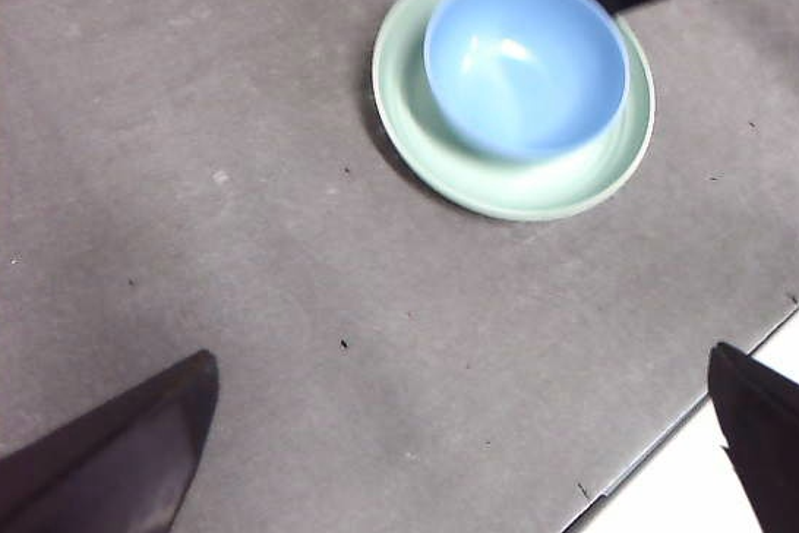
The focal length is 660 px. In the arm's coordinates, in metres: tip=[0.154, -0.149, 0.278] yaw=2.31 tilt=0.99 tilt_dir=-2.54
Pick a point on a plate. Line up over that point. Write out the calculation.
Plate: at (426, 133)
Going straight down, the gripper lands: below the image
Error right in the image: about 0.017 m
Error up in the image: about 0.266 m
Image right, in the arm's axes = (cos(yaw), sin(yaw)) = (cos(2.31), sin(2.31)) = (-0.674, 0.739)
Image up, in the arm's axes = (-sin(yaw), cos(yaw)) = (-0.739, -0.674)
Move = error right * image right + error up * image up = 0.017 * (-0.674, 0.739) + 0.266 * (-0.739, -0.674) = (-0.208, -0.167) m
Target = tip + move = (0.154, -0.149) + (-0.208, -0.167) = (-0.054, -0.316) m
Distance to move = sqrt((-0.208)^2 + (-0.167)^2) = 0.267 m
Lined up before the move (within 0.02 m)? 0.267 >= 0.02, so no
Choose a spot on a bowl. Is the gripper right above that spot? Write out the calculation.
Bowl: at (524, 63)
Going straight down, the gripper lands: below the image
Error right in the image: about 0.090 m
Error up in the image: about 0.341 m
Image right, in the arm's axes = (cos(yaw), sin(yaw)) = (cos(2.31), sin(2.31)) = (-0.674, 0.739)
Image up, in the arm's axes = (-sin(yaw), cos(yaw)) = (-0.739, -0.674)
Move = error right * image right + error up * image up = 0.090 * (-0.674, 0.739) + 0.341 * (-0.739, -0.674) = (-0.313, -0.163) m
Target = tip + move = (0.154, -0.149) + (-0.313, -0.163) = (-0.159, -0.312) m
Distance to move = sqrt((-0.313)^2 + (-0.163)^2) = 0.353 m
Lined up (within 0.02 m)? 0.353 >= 0.02, so no
